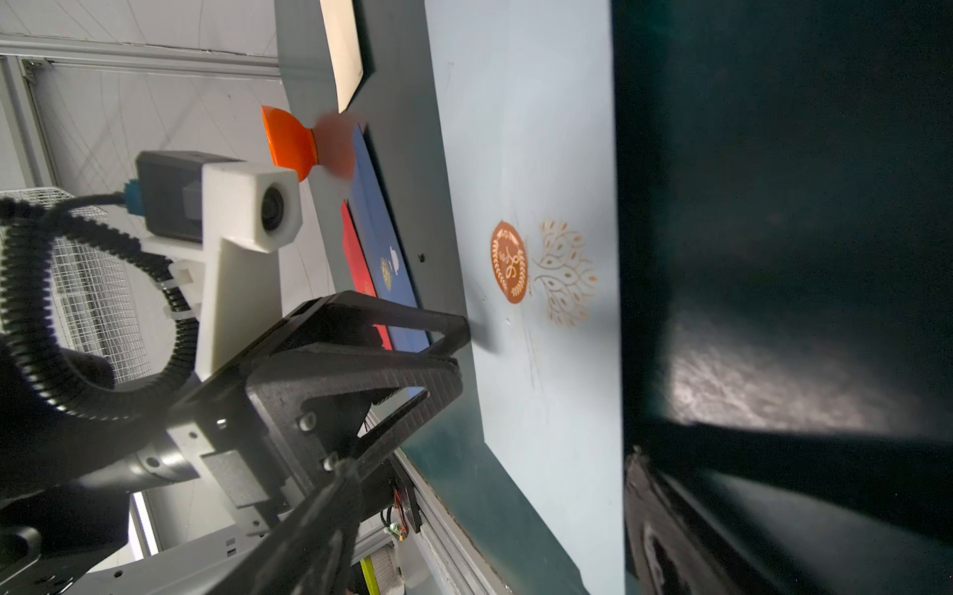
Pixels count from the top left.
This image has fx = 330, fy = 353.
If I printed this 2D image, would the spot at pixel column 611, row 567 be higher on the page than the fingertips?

No.

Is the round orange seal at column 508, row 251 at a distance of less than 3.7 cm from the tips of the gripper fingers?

No.

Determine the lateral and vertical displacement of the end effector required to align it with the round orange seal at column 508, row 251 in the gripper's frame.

Right: 0.9 cm / up: 4.0 cm.

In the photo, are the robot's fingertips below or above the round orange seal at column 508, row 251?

Below.

